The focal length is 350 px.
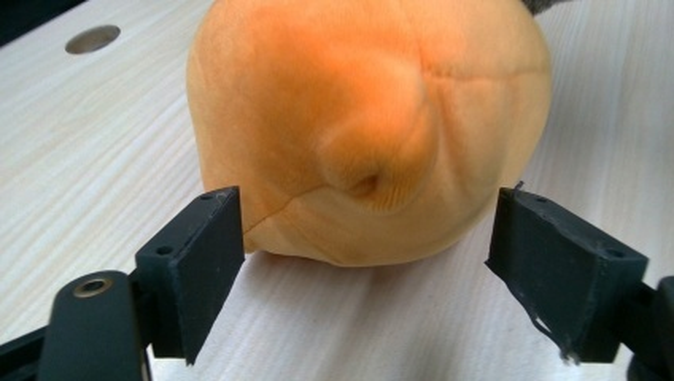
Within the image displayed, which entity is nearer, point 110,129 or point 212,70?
point 212,70

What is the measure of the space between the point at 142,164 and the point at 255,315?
126mm

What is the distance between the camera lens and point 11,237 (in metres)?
0.186

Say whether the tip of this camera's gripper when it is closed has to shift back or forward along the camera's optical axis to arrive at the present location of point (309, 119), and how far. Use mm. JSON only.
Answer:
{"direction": "back", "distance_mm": 40}

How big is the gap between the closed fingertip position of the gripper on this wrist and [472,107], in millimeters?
45

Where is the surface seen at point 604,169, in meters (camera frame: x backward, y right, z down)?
(-0.170, 0.133, -0.011)

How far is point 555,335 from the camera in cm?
7.1

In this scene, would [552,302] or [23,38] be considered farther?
[23,38]

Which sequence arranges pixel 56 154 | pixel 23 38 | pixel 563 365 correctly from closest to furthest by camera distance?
pixel 563 365 → pixel 56 154 → pixel 23 38

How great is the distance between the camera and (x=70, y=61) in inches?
11.75

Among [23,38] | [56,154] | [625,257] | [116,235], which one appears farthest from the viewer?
[23,38]

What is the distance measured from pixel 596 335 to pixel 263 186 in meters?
0.080

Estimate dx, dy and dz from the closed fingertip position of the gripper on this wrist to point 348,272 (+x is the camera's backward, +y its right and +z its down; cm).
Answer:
(-3.9, -0.4, 2.9)

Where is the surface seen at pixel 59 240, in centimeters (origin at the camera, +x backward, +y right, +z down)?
(-18.1, -14.7, 2.6)

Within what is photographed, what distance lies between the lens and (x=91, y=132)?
0.233 m

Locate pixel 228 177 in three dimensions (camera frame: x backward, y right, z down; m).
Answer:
(-0.098, -0.031, -0.004)

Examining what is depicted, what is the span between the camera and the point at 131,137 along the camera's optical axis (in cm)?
22.5

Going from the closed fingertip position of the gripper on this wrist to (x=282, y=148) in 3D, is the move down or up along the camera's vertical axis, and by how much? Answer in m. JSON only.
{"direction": "up", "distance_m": 0.017}

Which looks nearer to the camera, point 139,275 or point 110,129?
point 139,275

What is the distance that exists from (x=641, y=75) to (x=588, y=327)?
0.718ft

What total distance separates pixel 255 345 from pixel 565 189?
15.8cm

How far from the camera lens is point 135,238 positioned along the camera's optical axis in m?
0.176

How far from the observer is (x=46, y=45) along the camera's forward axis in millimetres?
322

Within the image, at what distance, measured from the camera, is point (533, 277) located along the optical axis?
0.256 feet

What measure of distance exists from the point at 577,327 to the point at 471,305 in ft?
0.248

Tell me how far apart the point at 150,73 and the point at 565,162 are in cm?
29.1

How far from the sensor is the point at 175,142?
0.217m
